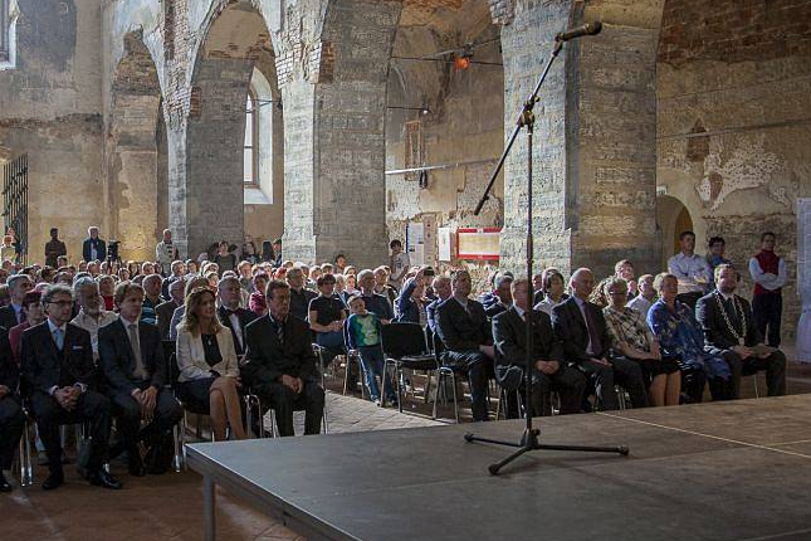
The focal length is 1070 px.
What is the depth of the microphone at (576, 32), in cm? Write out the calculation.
Edge pixels: (555, 38), (603, 26)
Physical span across the line of sight ~ 20.5 cm
Span in the image = sqrt((603 - 555)**2 + (38 - 26)**2) = 49 px
Depth = focal length * physical span / span in the image = 1070 * 20.5 / 49 = 447.7 cm
